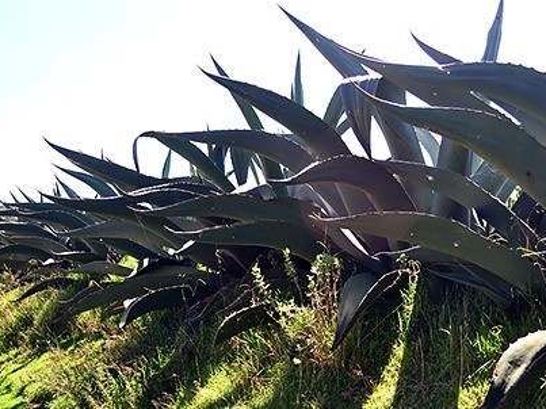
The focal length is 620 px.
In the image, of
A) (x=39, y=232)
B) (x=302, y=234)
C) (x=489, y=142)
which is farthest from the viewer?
(x=39, y=232)

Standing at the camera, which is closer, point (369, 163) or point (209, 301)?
point (369, 163)

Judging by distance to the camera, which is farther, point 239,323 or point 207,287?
point 207,287

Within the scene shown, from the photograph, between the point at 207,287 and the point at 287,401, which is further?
the point at 207,287

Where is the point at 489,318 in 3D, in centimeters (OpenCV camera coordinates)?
(62, 33, 173)

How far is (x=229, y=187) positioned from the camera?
126 inches

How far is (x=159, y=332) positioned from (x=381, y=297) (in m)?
1.36

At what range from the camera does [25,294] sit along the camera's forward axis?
4991 millimetres

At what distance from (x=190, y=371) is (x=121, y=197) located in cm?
84

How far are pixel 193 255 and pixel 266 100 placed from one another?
1.05 metres

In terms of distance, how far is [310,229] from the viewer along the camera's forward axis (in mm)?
2337

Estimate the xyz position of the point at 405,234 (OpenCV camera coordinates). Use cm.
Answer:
(34, 8, 159)

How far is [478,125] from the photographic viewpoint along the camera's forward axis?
1361 mm

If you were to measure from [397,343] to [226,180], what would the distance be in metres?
1.51

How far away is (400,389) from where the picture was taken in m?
1.72

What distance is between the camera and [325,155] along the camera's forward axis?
7.37ft

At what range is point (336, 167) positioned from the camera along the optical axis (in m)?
1.84

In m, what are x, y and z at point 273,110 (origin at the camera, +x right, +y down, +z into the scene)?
(0.00, -0.33, 2.19)

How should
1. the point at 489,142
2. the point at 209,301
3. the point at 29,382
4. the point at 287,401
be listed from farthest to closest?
1. the point at 29,382
2. the point at 209,301
3. the point at 287,401
4. the point at 489,142

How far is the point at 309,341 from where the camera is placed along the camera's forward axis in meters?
2.02

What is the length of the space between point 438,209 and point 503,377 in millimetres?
1033

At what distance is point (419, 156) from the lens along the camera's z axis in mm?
2287

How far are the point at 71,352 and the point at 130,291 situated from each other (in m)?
0.65
